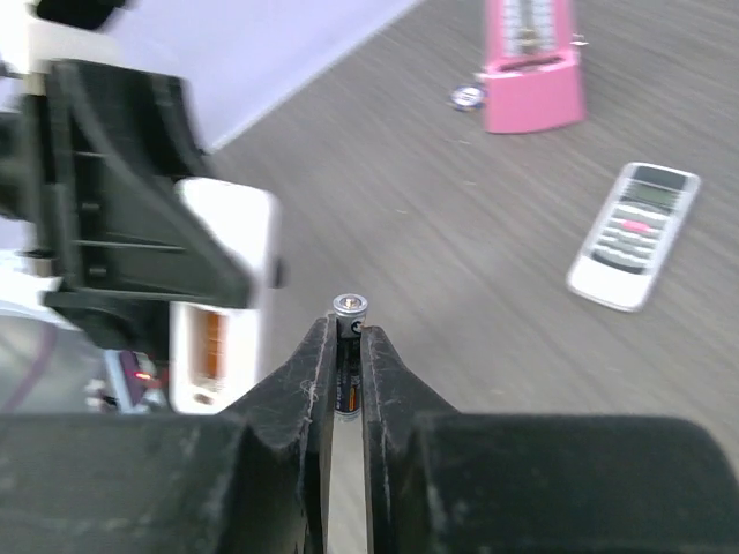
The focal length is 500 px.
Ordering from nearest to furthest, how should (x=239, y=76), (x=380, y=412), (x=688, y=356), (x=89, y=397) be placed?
(x=380, y=412) → (x=688, y=356) → (x=89, y=397) → (x=239, y=76)

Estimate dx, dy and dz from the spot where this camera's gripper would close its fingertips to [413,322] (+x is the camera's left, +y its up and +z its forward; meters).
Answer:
(-0.045, -0.023, 0.292)

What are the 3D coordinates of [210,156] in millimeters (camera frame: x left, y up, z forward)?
(207, 157, 646)

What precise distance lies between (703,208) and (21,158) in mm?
472

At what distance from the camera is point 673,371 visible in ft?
1.180

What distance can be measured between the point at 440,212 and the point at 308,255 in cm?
14.0

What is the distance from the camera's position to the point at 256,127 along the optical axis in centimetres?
64.4

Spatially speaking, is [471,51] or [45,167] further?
[471,51]

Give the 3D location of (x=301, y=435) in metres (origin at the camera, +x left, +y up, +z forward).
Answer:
(0.010, -0.024, 0.075)

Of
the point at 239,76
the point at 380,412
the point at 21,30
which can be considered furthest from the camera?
the point at 239,76

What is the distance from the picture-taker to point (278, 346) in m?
0.472

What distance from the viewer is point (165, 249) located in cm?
22.1

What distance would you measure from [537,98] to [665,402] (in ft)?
0.948

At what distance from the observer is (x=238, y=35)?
0.645 m

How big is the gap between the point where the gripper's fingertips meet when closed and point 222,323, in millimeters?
111

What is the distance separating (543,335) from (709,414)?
4.71 inches

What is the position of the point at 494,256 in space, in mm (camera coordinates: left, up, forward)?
(-111, 18, 448)

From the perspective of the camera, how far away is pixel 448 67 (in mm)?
586

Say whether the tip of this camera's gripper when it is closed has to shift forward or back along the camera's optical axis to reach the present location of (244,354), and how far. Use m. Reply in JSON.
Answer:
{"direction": "forward", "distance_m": 0.094}

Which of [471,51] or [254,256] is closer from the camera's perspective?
[254,256]

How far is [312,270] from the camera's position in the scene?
504 millimetres

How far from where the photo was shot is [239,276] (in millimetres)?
220

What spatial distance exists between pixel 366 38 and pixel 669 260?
47.1cm

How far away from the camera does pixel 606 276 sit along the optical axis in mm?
393

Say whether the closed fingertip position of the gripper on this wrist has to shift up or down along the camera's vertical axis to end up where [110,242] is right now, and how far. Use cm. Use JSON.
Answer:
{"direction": "up", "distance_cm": 3.3}

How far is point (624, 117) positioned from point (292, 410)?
50.1cm
